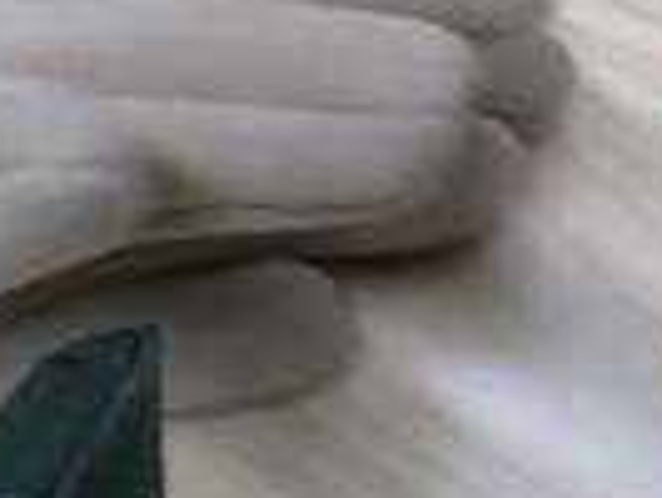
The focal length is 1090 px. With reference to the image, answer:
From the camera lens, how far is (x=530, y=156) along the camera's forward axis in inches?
6.42

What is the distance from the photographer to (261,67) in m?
0.144

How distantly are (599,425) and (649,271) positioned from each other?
0.084ft

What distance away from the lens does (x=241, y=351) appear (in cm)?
14.6

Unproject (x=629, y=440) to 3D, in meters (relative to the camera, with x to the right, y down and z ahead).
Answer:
(0.038, 0.025, 0.136)

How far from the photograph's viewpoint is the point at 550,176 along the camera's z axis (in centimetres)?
16.1

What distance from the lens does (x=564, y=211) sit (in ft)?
0.516

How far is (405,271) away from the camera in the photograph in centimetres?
15.3

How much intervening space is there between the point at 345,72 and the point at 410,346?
0.037 m

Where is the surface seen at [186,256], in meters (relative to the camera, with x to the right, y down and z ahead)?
(-0.019, 0.001, 0.146)

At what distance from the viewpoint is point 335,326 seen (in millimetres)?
148

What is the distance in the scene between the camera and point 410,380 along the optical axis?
0.469 ft

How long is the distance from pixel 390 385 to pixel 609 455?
30mm

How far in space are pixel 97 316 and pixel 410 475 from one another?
4.6cm

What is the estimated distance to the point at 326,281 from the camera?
15.2 centimetres

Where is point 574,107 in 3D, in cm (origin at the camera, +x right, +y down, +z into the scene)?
(3.8, -2.2, 16.8)
